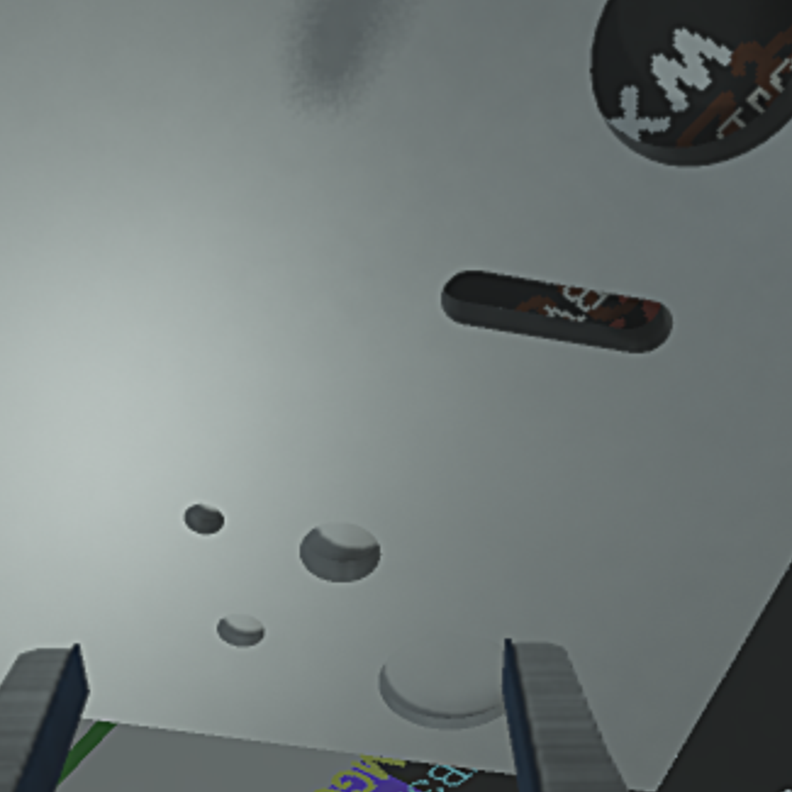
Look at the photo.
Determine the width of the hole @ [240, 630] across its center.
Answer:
approx. 1.0 centimeters
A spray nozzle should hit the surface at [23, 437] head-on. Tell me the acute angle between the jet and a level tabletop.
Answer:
approx. 90 degrees
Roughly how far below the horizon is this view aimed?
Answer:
approx. 57 degrees
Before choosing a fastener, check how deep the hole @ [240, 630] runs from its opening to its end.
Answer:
approx. 0.3 centimeters
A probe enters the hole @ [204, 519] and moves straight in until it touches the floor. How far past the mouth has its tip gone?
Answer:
approx. 0.4 centimeters
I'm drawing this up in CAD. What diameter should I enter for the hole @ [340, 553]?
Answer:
approx. 1.6 centimeters
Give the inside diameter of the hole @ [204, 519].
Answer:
approx. 0.8 centimeters
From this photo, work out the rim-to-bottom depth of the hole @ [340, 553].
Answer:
approx. 0.6 centimeters
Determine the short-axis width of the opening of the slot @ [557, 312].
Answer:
approx. 1.0 centimeters
